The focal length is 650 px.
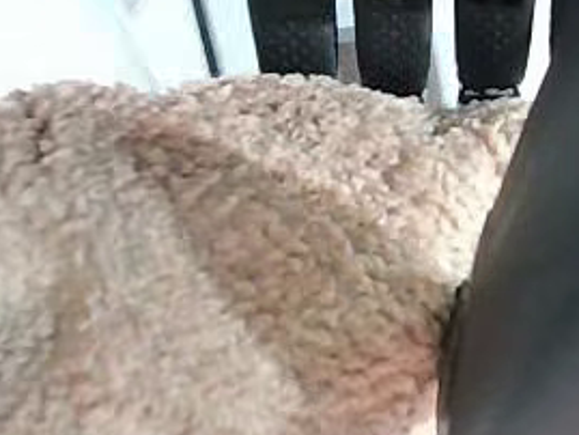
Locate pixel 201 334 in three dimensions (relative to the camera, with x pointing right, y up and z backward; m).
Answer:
(-0.013, -0.018, -0.109)

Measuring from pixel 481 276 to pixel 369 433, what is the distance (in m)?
0.034

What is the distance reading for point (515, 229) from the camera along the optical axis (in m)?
0.071

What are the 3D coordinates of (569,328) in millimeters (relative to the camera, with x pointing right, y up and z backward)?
(30, -12, -67)

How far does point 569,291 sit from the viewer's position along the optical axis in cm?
6.5

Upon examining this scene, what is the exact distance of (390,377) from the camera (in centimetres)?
9.7

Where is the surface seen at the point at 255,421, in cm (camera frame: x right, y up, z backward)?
(-0.5, -3.1, -10.7)

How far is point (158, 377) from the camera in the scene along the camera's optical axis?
0.111 meters

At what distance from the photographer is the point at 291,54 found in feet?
0.409

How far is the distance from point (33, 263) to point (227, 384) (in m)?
0.037

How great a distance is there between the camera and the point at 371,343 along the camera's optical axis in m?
0.096

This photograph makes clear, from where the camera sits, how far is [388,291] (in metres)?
0.094

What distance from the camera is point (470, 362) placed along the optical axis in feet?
0.282

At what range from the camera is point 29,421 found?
113mm
